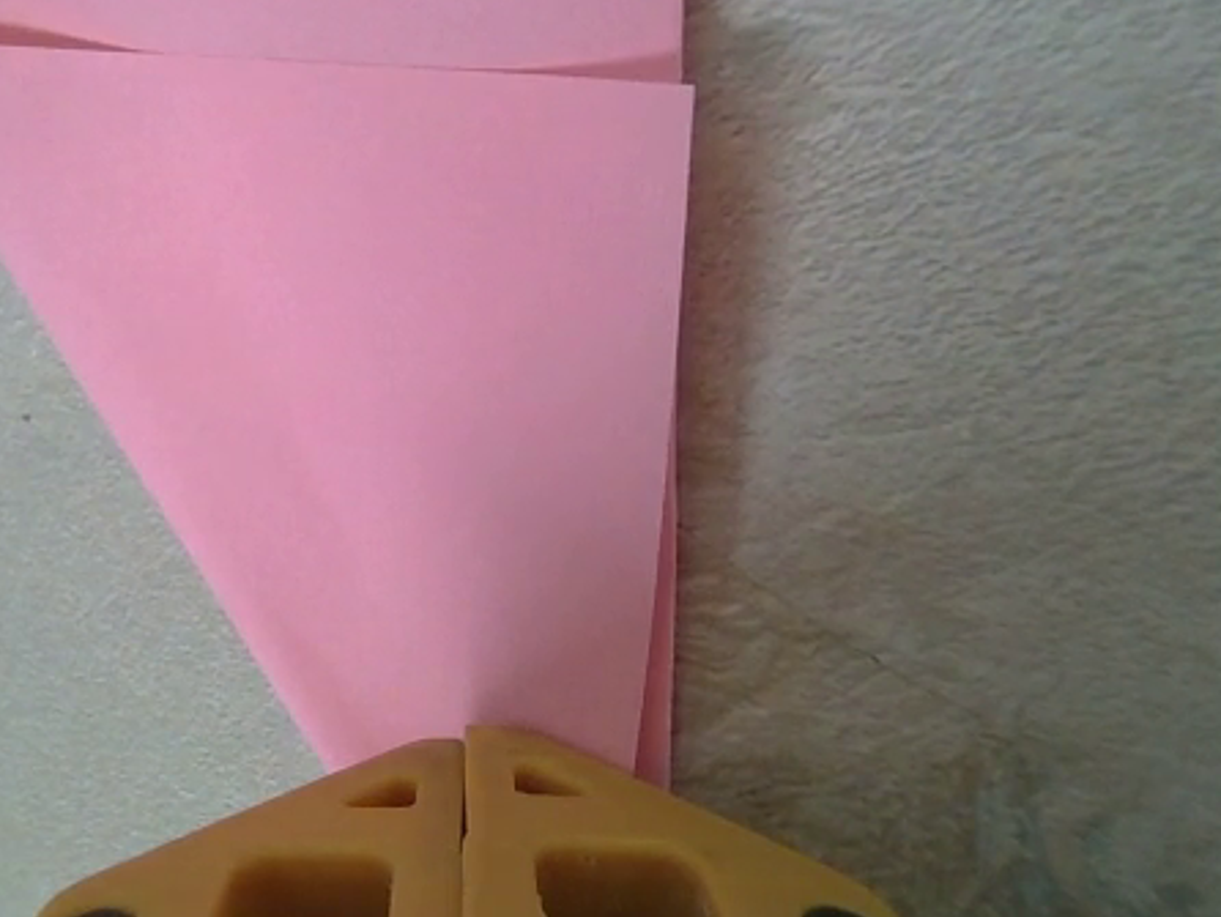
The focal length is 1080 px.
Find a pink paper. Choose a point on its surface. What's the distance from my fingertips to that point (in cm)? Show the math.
Where the fingertips would meet: pixel (472, 784), depth ≈ 9.4 cm
Pink paper: pixel (357, 305), depth ≈ 9.1 cm
Ahead = object depth - fingertip depth = 9.1 - 9.4 = -0.3 cm
Right of the fingertips ≈ -1.0 cm
Down from the fingertips ≈ -4.2 cm
Distance = sqrt(ahead^2 + right^2 + down^2) = sqrt((-0.3)^2 + (-1.0)^2 + (-4.2)^2) = 4.3 cm
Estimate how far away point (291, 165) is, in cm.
9.2
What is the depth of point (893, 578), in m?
0.071
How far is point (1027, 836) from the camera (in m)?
0.069
